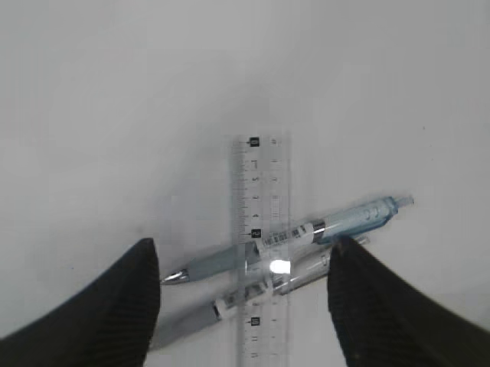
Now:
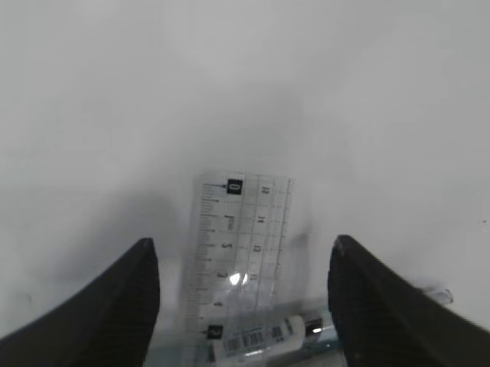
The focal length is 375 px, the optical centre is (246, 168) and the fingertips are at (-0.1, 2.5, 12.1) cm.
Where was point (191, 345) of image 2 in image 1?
[242, 243]
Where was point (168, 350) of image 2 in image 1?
[228, 251]
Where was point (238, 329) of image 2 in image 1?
[270, 232]
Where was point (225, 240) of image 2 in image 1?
[254, 175]
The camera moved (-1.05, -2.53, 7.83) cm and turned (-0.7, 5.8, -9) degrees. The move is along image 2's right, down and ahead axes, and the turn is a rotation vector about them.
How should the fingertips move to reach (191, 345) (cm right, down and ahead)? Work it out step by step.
Match in image 1: (242, 243)
Lens distortion: small
Without the rotation = (242, 243) rotated by (0.7, -5.8, 9) degrees = (193, 234)
Shift in y = 234 - 345 = -111 px
Pixels from centre = 234 - 168 = 66 px
Depth = (focal length · move down - pixels from centre · move ahead) / shift = (375 · (-2.53) - 66 · 7.83) / (-111) = (-948.75 - 516.78) / (-111) = -1465.53 / (-111) = 13.2 cm
Right of the camera = (x - centre x) · depth / focal length = (191 - 246) · 13.2 / 375 = -1.9 cm
Down from the camera = (y - centre y) · depth / focal length = (345 - 168) · 13.2 / 375 = 6.2 cm
Offset = (right, down, depth) - fingertips = (-1.9, 6.2, 13.2) - (-0.1, 2.5, 12.1) = (-1.8, 3.7, 1.1) cm
Would the fingertips close on that exact spot? no
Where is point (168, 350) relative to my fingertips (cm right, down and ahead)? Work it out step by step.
Match in image 1: (228, 251)
Lens distortion: small
Without the rotation = (228, 251) rotated by (0.7, -5.8, 9) degrees = (177, 240)
Shift in y = 240 - 350 = -110 px
Pixels from centre = 240 - 168 = 72 px
Depth = (focal length · move down - pixels from centre · move ahead) / shift = (375 · (-2.53) - 72 · 7.83) / (-110) = (-948.75 - 563.76) / (-110) = -1512.51 / (-110) = 13.8 cm
Right of the camera = (x - centre x) · depth / focal length = (168 - 246) · 13.8 / 375 = -2.9 cm
Down from the camera = (y - centre y) · depth / focal length = (350 - 168) · 13.8 / 375 = 6.7 cm
Offset = (right, down, depth) - fingertips = (-2.9, 6.7, 13.8) - (-0.1, 2.5, 12.1) = (-2.8, 4.2, 1.7) cm
Would the fingertips close on that exact spot? no
